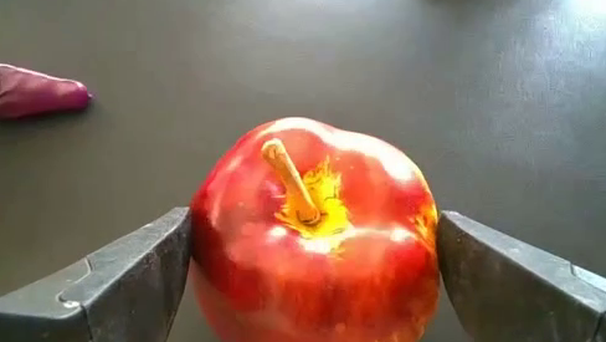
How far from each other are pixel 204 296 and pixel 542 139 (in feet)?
0.610

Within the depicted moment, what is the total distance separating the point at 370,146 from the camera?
0.351 ft

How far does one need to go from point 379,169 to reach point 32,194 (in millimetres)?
169

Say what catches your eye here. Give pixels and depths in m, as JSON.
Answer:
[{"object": "purple root", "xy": [25, 91], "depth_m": 0.187}, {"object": "red apple", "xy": [313, 244], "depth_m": 0.093}]

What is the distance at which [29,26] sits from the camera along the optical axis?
0.225m

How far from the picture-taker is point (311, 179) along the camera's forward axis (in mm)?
101

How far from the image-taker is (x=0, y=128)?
0.646ft

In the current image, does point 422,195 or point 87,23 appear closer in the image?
point 422,195

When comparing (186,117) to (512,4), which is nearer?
(186,117)

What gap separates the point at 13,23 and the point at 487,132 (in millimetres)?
276

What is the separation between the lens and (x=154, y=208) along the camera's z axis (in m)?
0.184

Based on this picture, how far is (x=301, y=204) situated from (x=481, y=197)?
128 millimetres

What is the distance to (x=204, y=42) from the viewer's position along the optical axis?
0.737 feet

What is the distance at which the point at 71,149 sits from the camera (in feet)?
0.636

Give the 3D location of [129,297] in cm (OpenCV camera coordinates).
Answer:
(-3.2, 2.3, 7.2)

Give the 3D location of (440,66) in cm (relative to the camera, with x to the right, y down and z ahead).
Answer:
(7.5, -5.8, 22.5)

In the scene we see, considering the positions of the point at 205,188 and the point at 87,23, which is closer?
the point at 205,188

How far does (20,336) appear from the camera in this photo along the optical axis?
0.046 metres
